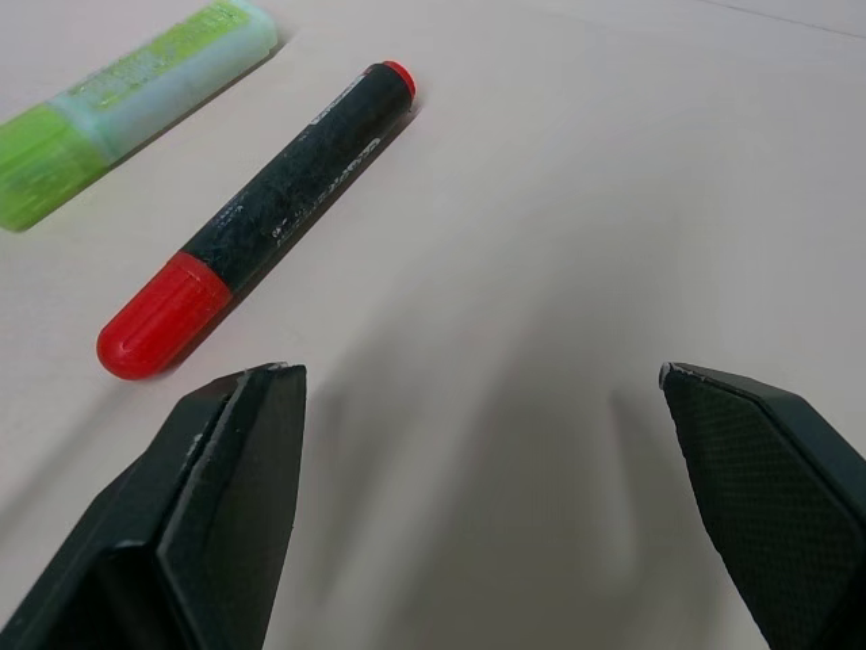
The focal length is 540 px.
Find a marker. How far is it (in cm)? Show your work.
Position in the image: (236, 244)
Edge pixels: (234, 197), (282, 245)
Span in the image = √((282 - 234)² + (245 - 197)²) = 68 px
Physical span ≈ 1.6 cm
Distance = focal length × physical span / span in the image = 540 × 1.6 / 68 = 12.7 cm
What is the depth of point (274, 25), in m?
0.18
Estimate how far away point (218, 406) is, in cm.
7.0
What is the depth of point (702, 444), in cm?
8.7
